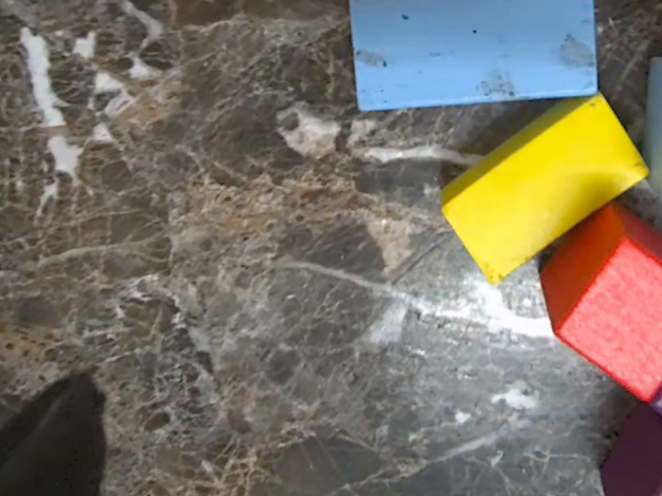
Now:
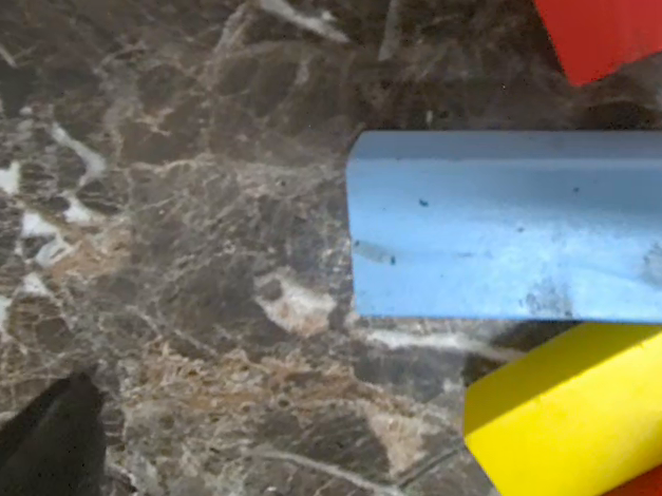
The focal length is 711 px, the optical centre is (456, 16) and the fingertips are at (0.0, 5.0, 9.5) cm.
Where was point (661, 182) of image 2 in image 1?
out of view
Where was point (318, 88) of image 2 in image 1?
out of view
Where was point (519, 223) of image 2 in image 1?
[473, 26]
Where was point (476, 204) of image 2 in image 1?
[442, 15]
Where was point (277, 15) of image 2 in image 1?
out of view
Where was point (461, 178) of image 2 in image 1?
out of view
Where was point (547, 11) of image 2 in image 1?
out of view
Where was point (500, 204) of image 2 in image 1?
[459, 13]
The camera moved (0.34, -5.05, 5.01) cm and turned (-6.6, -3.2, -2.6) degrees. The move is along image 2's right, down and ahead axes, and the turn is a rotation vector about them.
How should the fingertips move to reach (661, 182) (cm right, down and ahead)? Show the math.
Match in image 1: out of view, so can't triangulate
Estimated depth ≈ 11.8 cm
Right of the camera ≈ 3.4 cm
Down from the camera ≈ 2.6 cm
From the fingertips = (right, down, depth) - fingertips = (3.4, 2.6, 11.8) - (0.0, 5.0, 9.5) = (3.4, -2.4, 2.3) cm
Between the fingers? no
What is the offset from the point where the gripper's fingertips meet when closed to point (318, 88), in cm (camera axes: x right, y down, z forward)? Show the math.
Match in image 1: out of view, so can't triangulate
Estimated depth ≈ 13.6 cm
Right of the camera = (x - centre x) × depth / focal length = (318 - 456) × 13.6 / 711 = -2.6 cm
Down from the camera = (y - centre y) × depth / focal length = (88 - 16) × 13.6 / 711 = 1.4 cm
From the fingertips = (right, down, depth) - fingertips = (-2.6, 1.4, 13.6) - (0.0, 5.0, 9.5) = (-2.6, -3.6, 4.1) cm
Between the fingers? no
